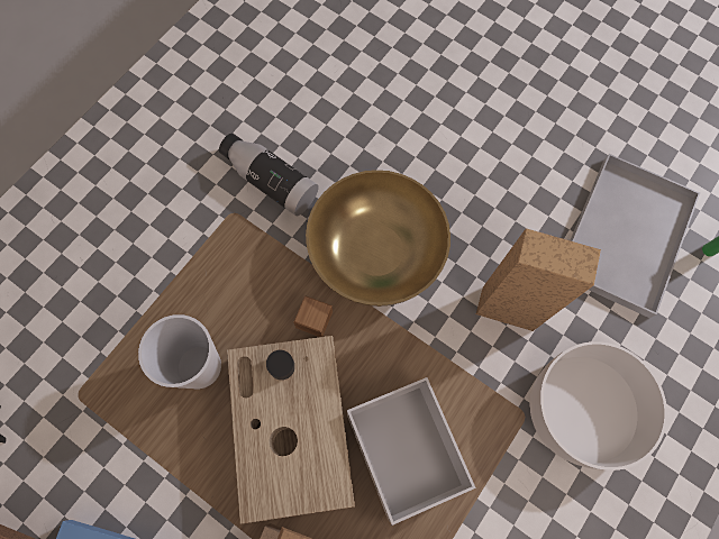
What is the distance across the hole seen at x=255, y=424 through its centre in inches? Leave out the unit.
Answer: 0.4
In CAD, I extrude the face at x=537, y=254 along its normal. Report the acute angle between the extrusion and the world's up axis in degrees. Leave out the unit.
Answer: 0
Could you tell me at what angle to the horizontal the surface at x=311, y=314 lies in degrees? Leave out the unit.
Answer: 0
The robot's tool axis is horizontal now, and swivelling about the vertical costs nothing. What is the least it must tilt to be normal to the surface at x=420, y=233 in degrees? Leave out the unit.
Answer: 52
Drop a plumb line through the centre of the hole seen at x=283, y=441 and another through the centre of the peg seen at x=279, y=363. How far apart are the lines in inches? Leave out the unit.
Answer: 3.0
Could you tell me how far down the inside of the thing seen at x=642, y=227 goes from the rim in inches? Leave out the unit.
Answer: 0.6
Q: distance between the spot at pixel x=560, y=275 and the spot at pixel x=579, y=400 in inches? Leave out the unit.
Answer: 8.4
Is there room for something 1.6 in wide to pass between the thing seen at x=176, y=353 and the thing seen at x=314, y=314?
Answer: Yep.
